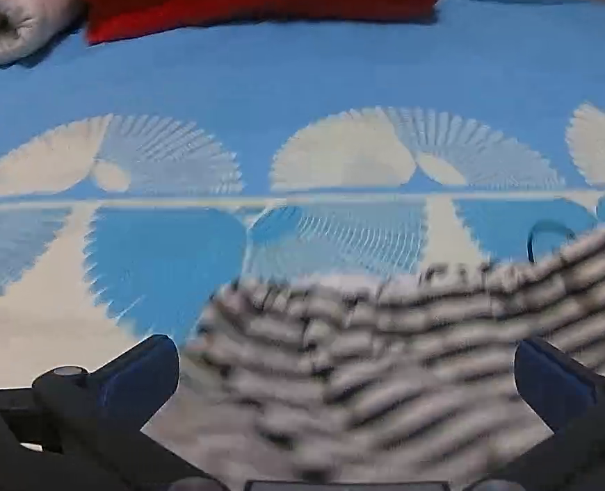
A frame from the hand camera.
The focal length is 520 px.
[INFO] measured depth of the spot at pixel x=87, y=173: 45.8 cm
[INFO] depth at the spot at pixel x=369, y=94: 57.2 cm
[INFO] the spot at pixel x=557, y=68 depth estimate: 64.9 cm
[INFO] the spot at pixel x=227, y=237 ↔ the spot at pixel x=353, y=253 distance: 9.7 cm
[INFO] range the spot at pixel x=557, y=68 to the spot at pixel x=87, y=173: 62.8 cm
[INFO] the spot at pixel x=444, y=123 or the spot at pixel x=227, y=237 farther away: The spot at pixel x=444, y=123
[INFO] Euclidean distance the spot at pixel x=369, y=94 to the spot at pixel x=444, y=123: 9.7 cm
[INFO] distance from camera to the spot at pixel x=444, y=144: 49.6 cm
